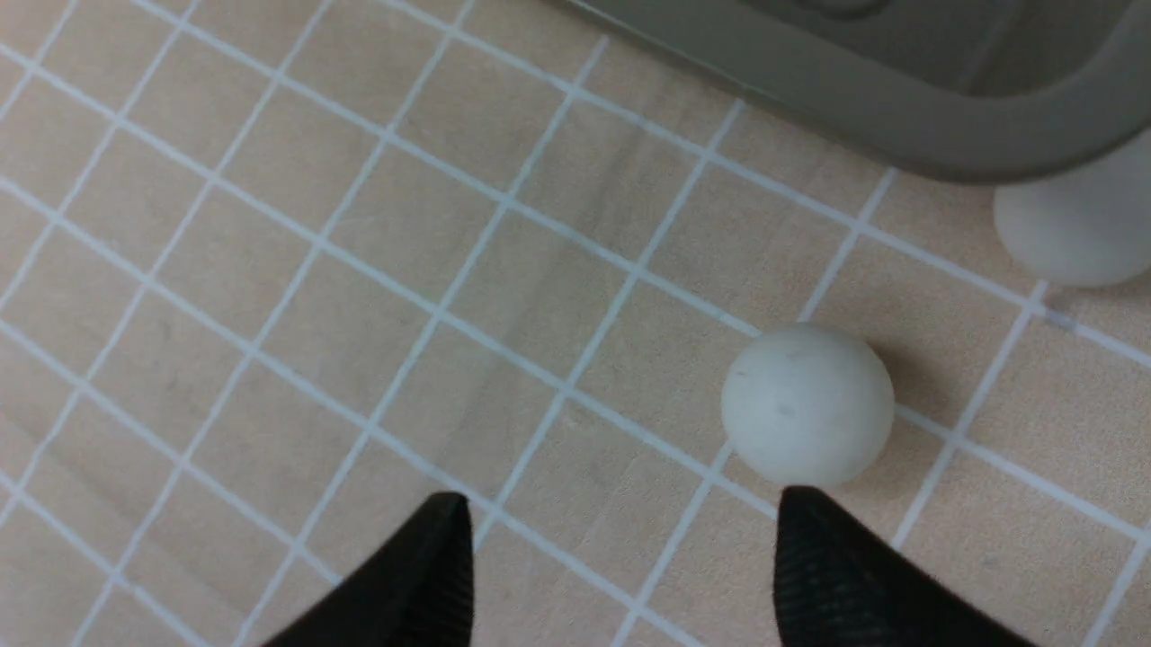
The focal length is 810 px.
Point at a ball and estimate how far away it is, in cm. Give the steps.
Position in the image: (809, 396)
Endpoints: (721, 399), (894, 410)
Size in pixels = √((894 - 721)² + (410 - 399)²) = 173 px
True size ≈ 3.9 cm
Depth = focal length · true size / size in pixels = 810 · 3.9 / 173 = 18.3 cm
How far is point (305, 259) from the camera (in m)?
0.260
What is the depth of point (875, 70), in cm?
14.1
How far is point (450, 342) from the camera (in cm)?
24.3
